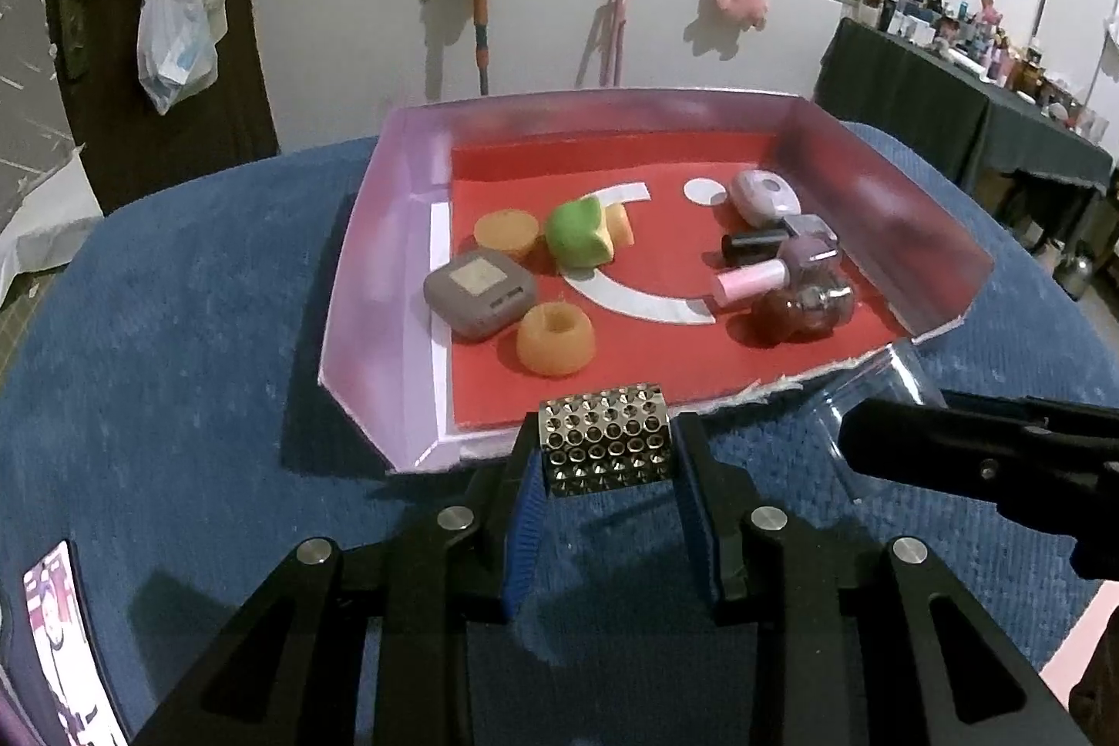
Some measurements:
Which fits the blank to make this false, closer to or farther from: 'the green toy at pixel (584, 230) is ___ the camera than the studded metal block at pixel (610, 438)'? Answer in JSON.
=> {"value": "closer to"}
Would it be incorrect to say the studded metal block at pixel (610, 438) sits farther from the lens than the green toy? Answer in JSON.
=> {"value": "yes"}
